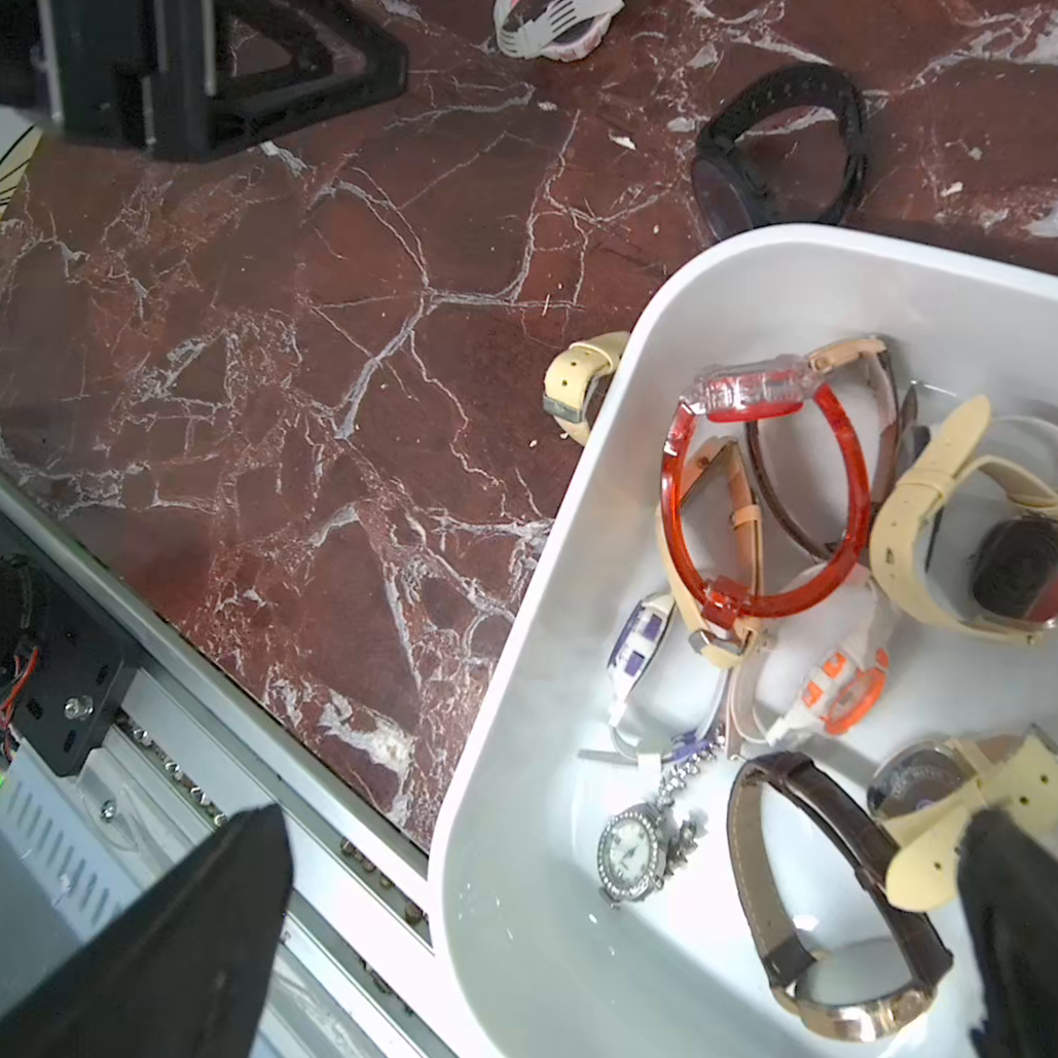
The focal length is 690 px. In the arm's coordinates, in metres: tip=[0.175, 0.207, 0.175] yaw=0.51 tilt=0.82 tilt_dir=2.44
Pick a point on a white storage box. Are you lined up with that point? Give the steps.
White storage box: at (596, 988)
Spot straight below the gripper: (769, 745)
Offset right in the picture ≈ -0.057 m
Offset up in the picture ≈ -0.070 m
Picture right, in the arm's axes = (cos(yaw), sin(yaw)) = (cos(0.51), sin(0.51)) = (0.873, 0.488)
Picture up, in the arm's axes = (-sin(yaw), cos(yaw)) = (-0.488, 0.873)
Move = offset right * picture right + offset up * picture up = -0.057 * (0.873, 0.488) + (-0.070) * (-0.488, 0.873) = (-0.016, -0.089) m
Target = tip + move = (0.175, 0.207) + (-0.016, -0.089) = (0.159, 0.118) m
Distance to move = sqrt((-0.016)^2 + (-0.089)^2) = 0.090 m
Lined up (within 0.02 m)? 0.090 >= 0.02, so no
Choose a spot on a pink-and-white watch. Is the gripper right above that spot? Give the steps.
Pink-and-white watch: at (569, 29)
Spot straight below the gripper: (769, 745)
Offset right in the picture ≈ -0.077 m
Offset up in the picture ≈ 0.295 m
Picture right, in the arm's axes = (cos(yaw), sin(yaw)) = (cos(0.51), sin(0.51)) = (0.873, 0.488)
Picture up, in the arm's axes = (-sin(yaw), cos(yaw)) = (-0.488, 0.873)
Move = offset right * picture right + offset up * picture up = -0.077 * (0.873, 0.488) + 0.295 * (-0.488, 0.873) = (-0.211, 0.220) m
Target = tip + move = (0.175, 0.207) + (-0.211, 0.220) = (-0.036, 0.427) m
Distance to move = sqrt((-0.211)^2 + 0.220^2) = 0.305 m
Lined up (within 0.02 m)? 0.305 >= 0.02, so no
